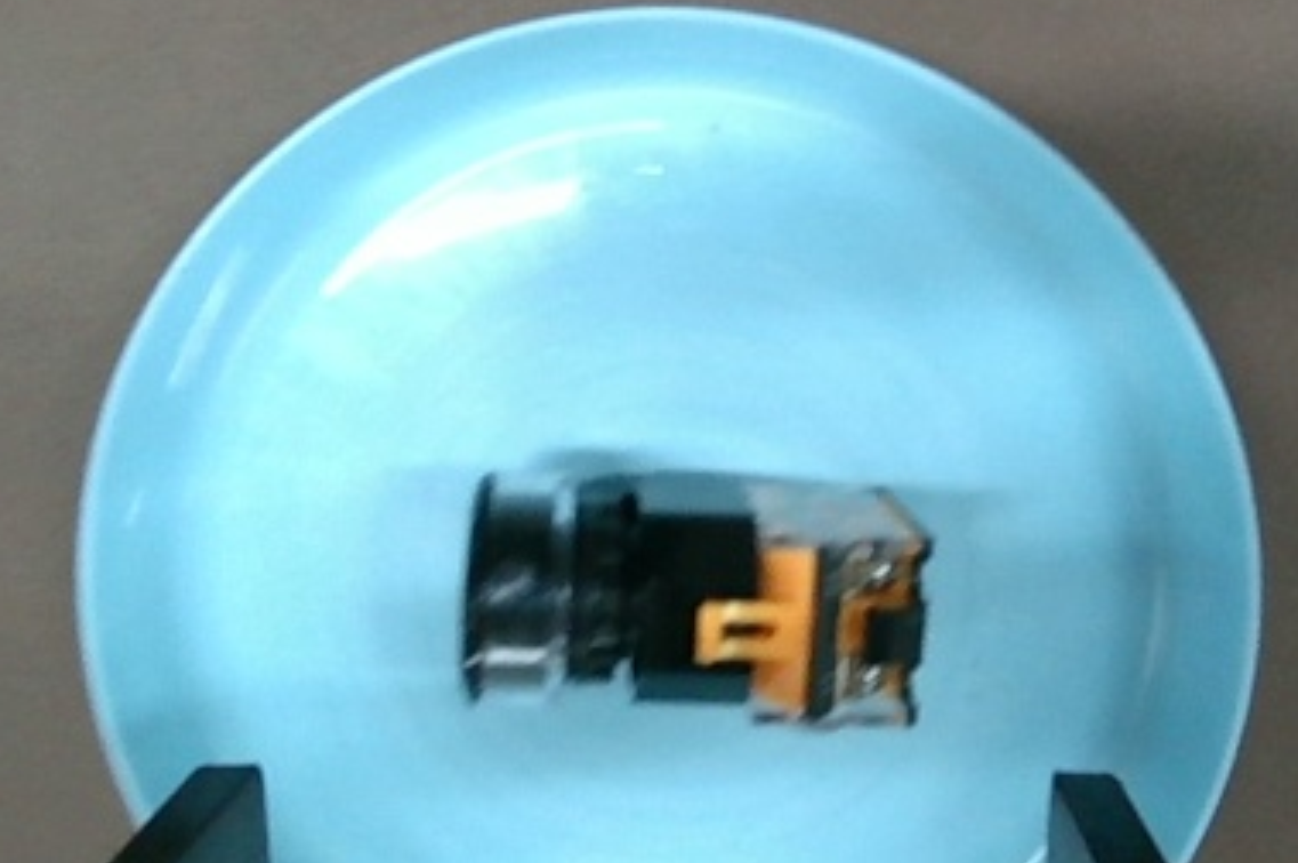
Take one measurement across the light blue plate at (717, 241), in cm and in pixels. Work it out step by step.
True span ≈ 18.4 cm
Edge pixels: (80, 578), (1255, 578)
Apparent span = 1255 − 80 = 1175 px
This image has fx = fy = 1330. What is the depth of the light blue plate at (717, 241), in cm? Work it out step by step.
Distance from the camera = focal length × true span / apparent span = 1330 × 18.4 / 1175 = 20.8 cm
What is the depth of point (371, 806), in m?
0.23
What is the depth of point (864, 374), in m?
0.21
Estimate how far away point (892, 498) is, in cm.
21.4
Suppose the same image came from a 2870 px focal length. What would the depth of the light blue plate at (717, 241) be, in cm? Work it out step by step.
Distance from the camera = focal length × true span / apparent span = 2870 × 18.4 / 1175 = 44.9 cm
